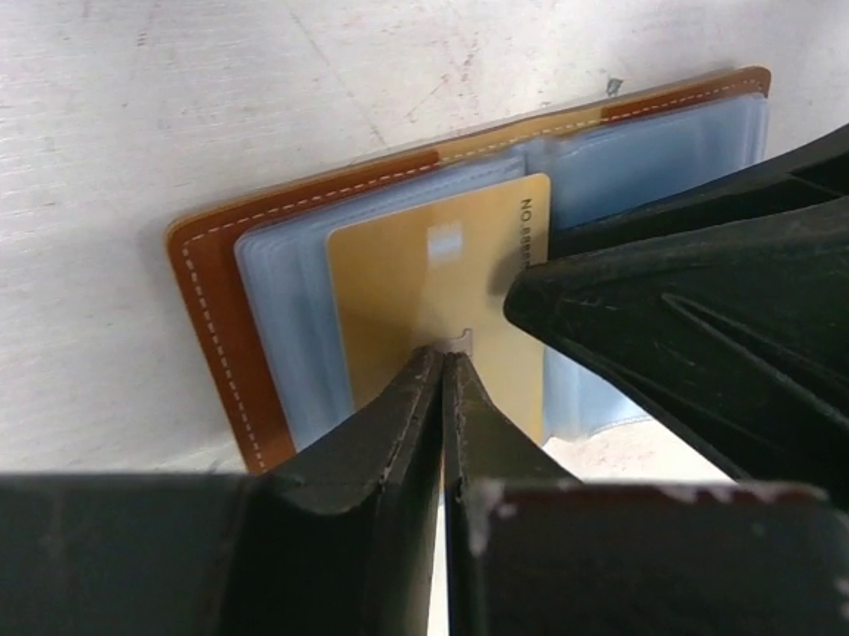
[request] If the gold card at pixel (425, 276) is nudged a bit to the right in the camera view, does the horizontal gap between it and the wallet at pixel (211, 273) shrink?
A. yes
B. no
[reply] B
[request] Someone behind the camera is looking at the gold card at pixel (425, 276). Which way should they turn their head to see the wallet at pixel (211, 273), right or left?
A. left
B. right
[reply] A
